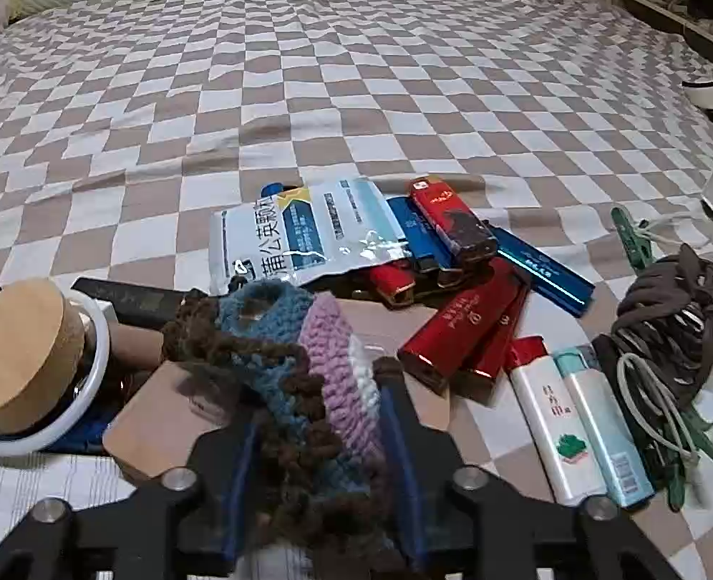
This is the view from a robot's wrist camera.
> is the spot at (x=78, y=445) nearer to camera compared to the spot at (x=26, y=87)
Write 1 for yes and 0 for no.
1
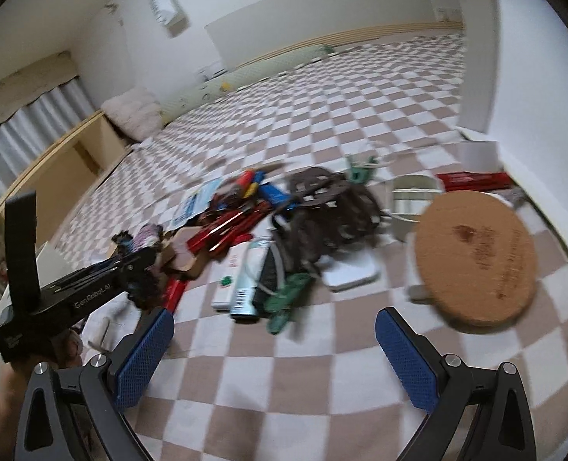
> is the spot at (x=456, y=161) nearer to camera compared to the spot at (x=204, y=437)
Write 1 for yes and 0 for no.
0
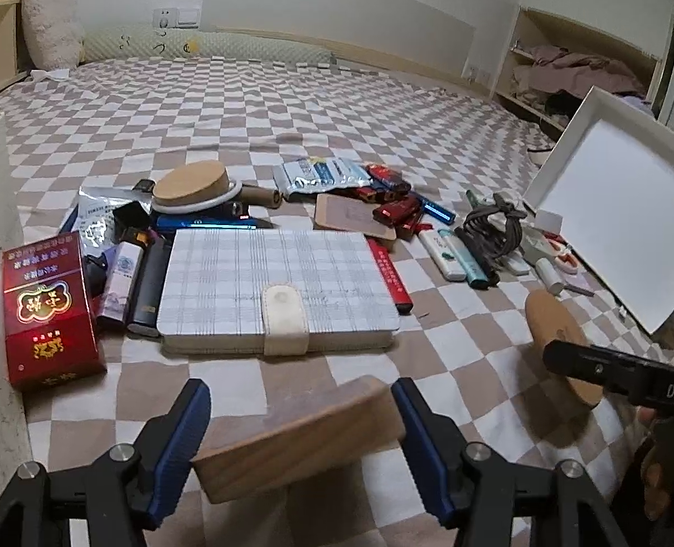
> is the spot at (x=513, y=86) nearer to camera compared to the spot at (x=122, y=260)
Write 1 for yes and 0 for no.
0
